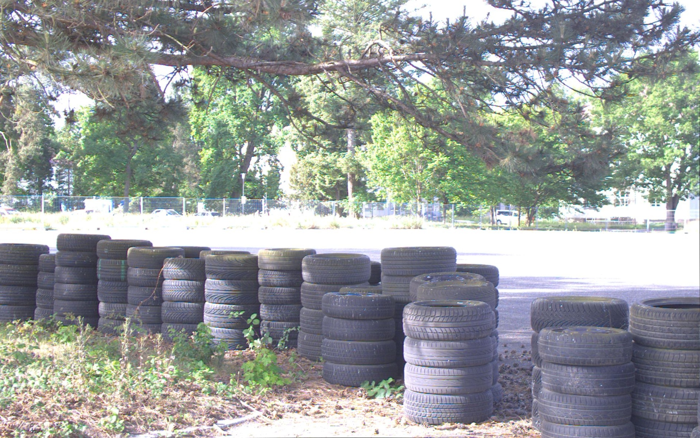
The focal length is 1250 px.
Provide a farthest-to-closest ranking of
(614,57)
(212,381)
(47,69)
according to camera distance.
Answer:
1. (614,57)
2. (212,381)
3. (47,69)

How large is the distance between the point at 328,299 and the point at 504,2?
126 inches

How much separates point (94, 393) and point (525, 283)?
16.5m

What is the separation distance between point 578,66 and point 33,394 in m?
5.19

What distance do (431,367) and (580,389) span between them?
140 cm

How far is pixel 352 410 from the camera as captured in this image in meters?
9.30

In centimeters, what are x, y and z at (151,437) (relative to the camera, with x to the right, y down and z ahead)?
(-124, 139, 786)

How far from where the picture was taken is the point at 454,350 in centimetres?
846

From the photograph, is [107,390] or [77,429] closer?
[77,429]

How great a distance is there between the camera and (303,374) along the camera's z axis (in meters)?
10.5

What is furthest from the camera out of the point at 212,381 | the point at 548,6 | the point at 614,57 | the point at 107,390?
the point at 548,6

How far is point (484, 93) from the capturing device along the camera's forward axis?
10588mm

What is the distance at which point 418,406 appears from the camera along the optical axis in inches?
341

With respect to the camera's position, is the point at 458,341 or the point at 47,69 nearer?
the point at 47,69

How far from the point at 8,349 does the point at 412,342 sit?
3.45 m

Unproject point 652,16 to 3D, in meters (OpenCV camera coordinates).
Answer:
(2.83, -1.82, 11.59)

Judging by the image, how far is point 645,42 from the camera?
11639 millimetres

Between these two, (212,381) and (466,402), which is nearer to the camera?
(466,402)

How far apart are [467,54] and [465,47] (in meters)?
0.08

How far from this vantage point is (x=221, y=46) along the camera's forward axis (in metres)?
10.2

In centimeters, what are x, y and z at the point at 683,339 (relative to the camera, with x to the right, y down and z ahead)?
(202, 74, 750)

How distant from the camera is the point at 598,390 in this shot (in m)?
7.40

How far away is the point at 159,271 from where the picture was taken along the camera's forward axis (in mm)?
13367
